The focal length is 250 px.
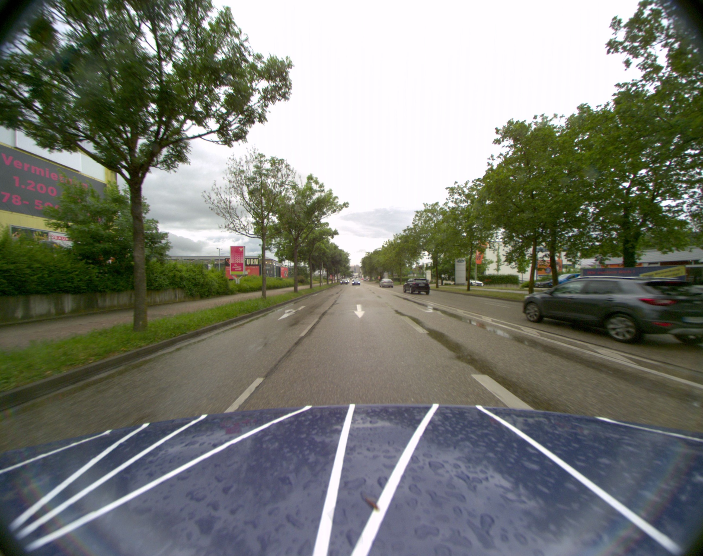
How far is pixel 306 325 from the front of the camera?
9234mm

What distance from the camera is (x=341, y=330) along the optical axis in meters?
8.06

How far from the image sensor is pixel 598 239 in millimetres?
20859

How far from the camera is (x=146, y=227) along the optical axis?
1190cm

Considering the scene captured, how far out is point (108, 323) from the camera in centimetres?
909

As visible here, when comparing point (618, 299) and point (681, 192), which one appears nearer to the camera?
point (618, 299)

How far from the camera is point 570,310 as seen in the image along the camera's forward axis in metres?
6.69

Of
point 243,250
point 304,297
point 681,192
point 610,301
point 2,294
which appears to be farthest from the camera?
point 243,250

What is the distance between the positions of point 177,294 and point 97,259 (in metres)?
5.01

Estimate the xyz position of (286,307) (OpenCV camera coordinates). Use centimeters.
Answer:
(-422, 166, 1554)

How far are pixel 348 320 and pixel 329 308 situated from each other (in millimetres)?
4080

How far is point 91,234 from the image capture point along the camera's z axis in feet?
33.8

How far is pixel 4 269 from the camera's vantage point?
7.72m

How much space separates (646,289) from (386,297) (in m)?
15.2

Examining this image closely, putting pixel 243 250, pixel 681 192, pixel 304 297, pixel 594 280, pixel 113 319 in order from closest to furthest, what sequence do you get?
pixel 113 319 → pixel 594 280 → pixel 681 192 → pixel 304 297 → pixel 243 250

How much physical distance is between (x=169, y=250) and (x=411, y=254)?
28.0m

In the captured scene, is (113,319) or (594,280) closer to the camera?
(113,319)

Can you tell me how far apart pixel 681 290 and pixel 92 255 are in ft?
59.7

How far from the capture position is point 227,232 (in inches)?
525

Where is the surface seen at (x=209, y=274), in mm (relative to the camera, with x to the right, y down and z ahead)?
(-11050, -516, 19075)

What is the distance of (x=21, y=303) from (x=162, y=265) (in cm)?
505

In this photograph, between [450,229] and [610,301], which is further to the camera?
[450,229]

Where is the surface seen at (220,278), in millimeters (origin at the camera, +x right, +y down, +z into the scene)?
(-11141, -157, 20747)
